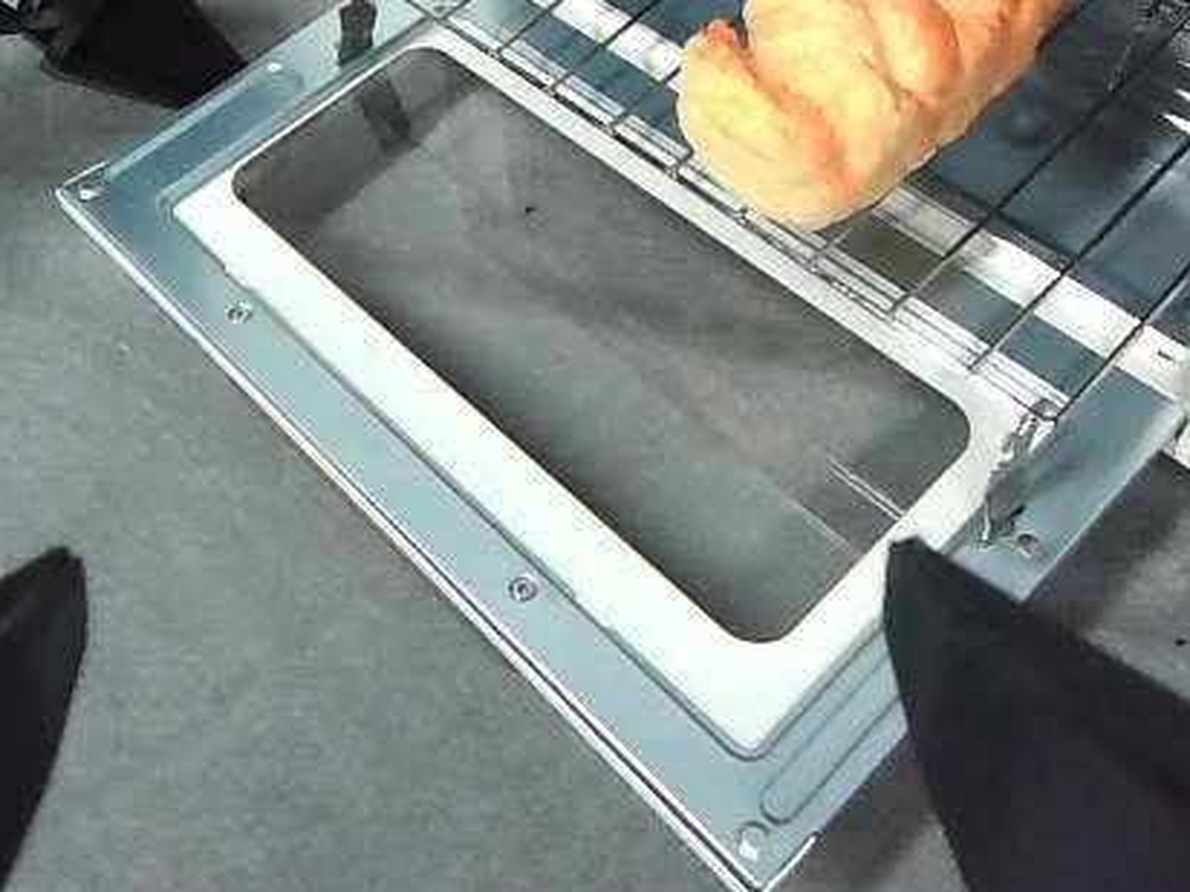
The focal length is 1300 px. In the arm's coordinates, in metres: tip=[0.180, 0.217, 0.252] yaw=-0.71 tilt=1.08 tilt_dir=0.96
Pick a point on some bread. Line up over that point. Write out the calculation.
Bread: at (879, 50)
Where the gripper would land: below the picture
Error right in the picture ≈ 0.075 m
Error up in the picture ≈ 0.181 m
Picture right, in the arm's axes = (cos(yaw), sin(yaw)) = (cos(-0.71), sin(-0.71)) = (0.758, -0.652)
Picture up, in the arm's axes = (-sin(yaw), cos(yaw)) = (0.652, 0.758)
Move = error right * picture right + error up * picture up = 0.075 * (0.758, -0.652) + 0.181 * (0.652, 0.758) = (0.175, 0.088) m
Target = tip + move = (0.180, 0.217) + (0.175, 0.088) = (0.355, 0.305) m
Distance to move = sqrt(0.175^2 + 0.088^2) = 0.196 m
Lined up before moving (within 0.02 m)? 0.196 >= 0.02, so no
